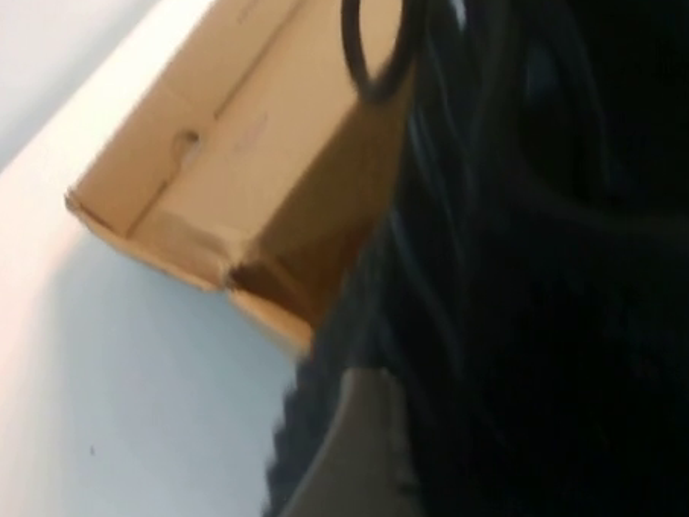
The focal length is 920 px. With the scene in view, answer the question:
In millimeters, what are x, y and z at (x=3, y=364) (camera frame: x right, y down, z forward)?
(-208, 65, 557)

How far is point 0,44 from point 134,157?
144 millimetres

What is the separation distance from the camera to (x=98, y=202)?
53.6 cm

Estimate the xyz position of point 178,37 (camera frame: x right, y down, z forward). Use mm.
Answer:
(-113, -151, 626)

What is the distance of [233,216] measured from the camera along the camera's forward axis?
1.231 feet

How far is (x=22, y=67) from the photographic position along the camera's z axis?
2.034 feet

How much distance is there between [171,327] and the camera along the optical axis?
51.6cm

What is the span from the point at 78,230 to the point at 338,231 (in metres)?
0.263

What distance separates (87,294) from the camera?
1.819 ft

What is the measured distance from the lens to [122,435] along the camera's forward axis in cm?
49.6

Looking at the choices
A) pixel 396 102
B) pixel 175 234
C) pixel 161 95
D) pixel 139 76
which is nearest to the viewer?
pixel 396 102

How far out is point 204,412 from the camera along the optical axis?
480 mm

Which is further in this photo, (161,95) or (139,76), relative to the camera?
(139,76)

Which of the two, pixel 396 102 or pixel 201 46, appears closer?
pixel 396 102

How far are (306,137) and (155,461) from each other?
20.5 cm

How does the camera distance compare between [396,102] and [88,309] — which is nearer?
[396,102]

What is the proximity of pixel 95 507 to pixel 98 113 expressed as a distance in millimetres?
275

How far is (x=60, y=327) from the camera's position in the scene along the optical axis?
0.551 meters

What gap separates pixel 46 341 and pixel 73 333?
0.066 ft

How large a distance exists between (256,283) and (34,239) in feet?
0.968

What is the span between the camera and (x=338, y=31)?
0.442 metres

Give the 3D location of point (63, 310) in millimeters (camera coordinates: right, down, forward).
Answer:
(-171, 32, 556)

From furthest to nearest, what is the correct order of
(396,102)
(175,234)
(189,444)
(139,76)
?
1. (139,76)
2. (189,444)
3. (175,234)
4. (396,102)
